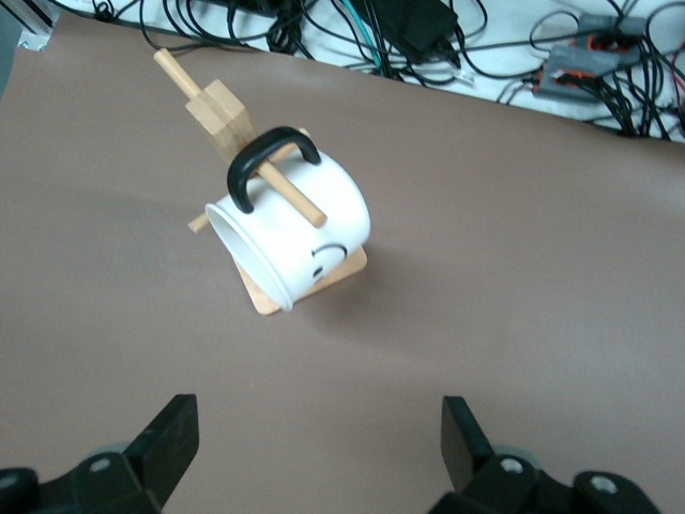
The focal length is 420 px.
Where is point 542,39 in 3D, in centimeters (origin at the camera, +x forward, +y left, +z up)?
(62.1, -29.6, 33.6)

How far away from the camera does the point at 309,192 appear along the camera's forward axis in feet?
0.893

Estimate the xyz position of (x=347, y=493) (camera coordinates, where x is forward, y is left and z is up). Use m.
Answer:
(0.513, -0.002, -0.288)

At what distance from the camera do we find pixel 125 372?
21.19 inches

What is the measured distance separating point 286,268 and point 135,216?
407mm

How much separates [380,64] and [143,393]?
559mm

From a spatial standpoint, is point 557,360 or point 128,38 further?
point 128,38

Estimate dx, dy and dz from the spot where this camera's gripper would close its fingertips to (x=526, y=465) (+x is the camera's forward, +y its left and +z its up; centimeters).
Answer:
(-6.0, -5.6, 1.1)

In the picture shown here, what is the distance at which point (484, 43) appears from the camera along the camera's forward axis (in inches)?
24.53

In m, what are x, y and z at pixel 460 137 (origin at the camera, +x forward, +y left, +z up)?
(0.591, -0.164, 0.177)

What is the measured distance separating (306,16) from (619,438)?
2.367 feet

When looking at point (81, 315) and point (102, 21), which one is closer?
point (81, 315)

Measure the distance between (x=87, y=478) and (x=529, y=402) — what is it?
0.541 meters

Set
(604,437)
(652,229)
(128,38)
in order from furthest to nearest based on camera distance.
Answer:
1. (128,38)
2. (652,229)
3. (604,437)

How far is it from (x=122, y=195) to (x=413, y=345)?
452mm

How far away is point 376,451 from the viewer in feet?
1.711

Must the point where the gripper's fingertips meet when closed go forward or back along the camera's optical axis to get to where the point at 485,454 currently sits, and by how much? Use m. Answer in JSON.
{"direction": "back", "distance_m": 0.050}

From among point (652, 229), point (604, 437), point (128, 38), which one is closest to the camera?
point (604, 437)

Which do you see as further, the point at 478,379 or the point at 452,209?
the point at 452,209

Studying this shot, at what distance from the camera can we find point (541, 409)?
53.0cm

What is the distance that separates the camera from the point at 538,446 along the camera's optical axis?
1.714 feet

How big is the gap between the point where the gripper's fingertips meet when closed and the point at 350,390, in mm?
385

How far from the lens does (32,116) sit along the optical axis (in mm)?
598

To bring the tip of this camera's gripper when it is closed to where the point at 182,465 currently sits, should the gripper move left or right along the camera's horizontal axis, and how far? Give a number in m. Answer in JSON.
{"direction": "left", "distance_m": 0.044}

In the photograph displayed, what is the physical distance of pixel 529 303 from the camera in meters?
0.553

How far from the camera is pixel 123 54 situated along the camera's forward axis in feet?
2.014

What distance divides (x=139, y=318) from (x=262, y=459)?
0.804 feet
